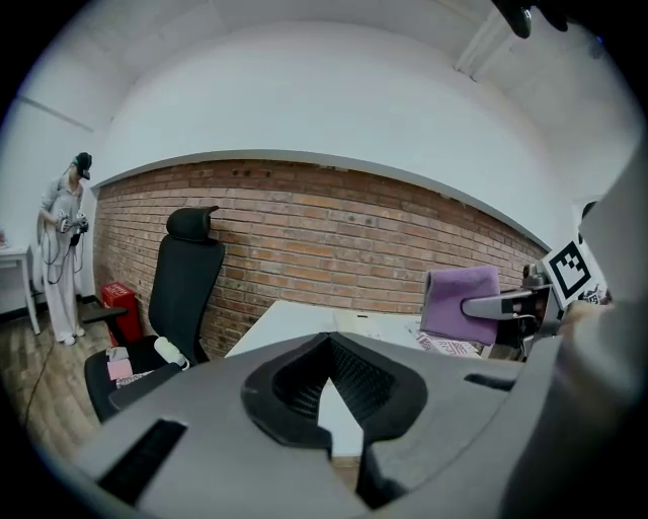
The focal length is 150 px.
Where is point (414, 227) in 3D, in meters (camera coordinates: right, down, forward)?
(0.467, -0.161, 0.731)

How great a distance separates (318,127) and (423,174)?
1.698ft

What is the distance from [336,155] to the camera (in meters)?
0.57

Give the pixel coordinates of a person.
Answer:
(64, 252)

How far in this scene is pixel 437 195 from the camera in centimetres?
72.2

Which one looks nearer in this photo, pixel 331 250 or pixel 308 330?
pixel 308 330

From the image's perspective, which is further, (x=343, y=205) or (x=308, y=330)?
(x=343, y=205)

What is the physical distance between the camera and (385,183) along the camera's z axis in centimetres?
71.4

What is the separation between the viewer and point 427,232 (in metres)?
0.73

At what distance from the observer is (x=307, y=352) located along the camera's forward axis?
3.06 inches

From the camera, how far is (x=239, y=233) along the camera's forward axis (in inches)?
28.17

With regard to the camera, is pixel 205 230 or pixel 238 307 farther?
pixel 238 307

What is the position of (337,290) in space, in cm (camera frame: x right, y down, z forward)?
(5.9, 15.8, 73.8)

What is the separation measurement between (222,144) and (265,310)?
861mm

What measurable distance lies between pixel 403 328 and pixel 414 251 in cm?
39.4

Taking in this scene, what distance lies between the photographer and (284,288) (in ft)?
2.40

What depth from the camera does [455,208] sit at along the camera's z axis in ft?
2.39

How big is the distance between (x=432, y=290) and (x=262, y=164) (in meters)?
0.88
